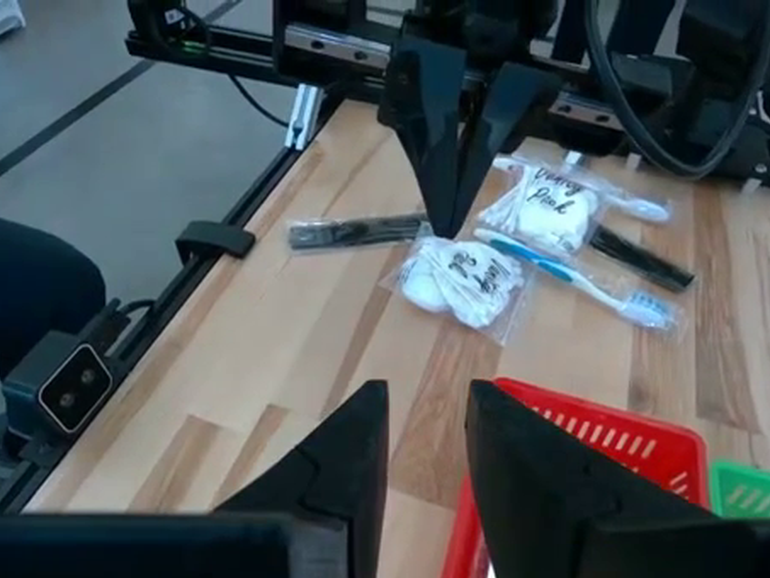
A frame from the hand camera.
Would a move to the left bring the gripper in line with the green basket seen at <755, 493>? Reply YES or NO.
NO
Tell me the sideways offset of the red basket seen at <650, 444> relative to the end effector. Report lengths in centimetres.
Right: 13.8 centimetres
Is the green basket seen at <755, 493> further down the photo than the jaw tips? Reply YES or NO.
YES
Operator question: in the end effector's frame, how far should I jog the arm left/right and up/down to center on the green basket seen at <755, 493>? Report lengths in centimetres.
Right: 18.1 centimetres and down: 12.9 centimetres
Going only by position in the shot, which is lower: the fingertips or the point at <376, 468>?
The point at <376, 468>
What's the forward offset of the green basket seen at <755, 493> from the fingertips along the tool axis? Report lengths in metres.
0.129 metres
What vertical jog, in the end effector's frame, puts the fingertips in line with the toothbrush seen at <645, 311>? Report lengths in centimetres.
Down: 9.2 centimetres
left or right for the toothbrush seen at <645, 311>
Right
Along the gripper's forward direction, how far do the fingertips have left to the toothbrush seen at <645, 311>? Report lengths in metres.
0.288 metres
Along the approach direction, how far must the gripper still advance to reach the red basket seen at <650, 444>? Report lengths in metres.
0.155 metres
